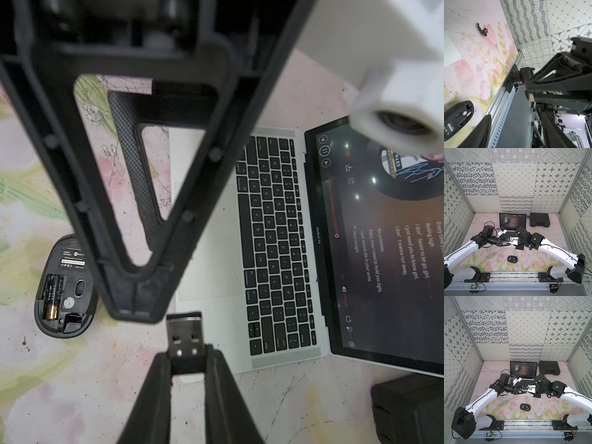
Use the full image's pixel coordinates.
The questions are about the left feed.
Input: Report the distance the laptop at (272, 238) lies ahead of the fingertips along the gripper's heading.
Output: 25.0 cm.
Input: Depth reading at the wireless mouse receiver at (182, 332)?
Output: 8.9 cm.
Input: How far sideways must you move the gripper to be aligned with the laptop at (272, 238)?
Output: Right by 11.8 cm.
